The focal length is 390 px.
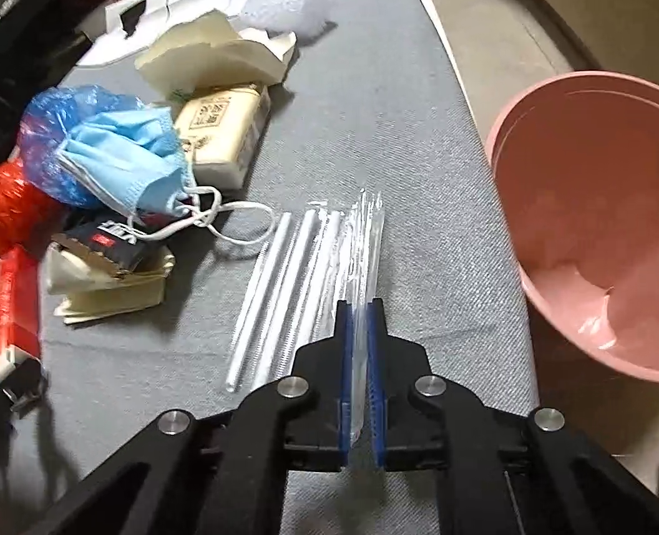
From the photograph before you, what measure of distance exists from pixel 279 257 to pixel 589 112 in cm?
28.4

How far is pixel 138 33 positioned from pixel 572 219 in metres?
0.59

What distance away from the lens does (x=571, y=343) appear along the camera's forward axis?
6.36 inches

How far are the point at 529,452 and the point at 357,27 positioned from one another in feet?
0.97

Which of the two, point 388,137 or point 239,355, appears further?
point 388,137

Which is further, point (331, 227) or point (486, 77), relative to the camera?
point (486, 77)

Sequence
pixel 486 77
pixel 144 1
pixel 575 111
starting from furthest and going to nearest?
pixel 486 77, pixel 144 1, pixel 575 111

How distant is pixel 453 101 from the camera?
18.9cm

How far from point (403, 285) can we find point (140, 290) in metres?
0.14

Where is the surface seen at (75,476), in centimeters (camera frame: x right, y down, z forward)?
(-14.2, 12.1, 15.5)

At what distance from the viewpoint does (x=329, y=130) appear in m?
0.21

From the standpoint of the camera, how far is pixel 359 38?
0.25 metres

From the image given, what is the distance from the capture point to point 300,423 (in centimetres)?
7.6

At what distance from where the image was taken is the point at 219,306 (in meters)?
0.18

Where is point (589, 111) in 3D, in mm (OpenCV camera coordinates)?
(223, -128, 253)

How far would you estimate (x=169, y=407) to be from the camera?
16.3cm

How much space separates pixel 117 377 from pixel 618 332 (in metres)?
0.51

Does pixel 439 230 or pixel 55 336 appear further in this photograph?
pixel 55 336

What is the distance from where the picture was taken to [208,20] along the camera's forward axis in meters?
0.18

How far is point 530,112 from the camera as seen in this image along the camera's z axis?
0.25m

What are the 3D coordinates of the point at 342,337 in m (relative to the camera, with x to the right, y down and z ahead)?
(0.003, 0.019, 0.102)

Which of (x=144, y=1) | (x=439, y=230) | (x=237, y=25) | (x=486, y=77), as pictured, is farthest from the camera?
(x=486, y=77)

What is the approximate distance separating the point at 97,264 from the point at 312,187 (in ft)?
0.39
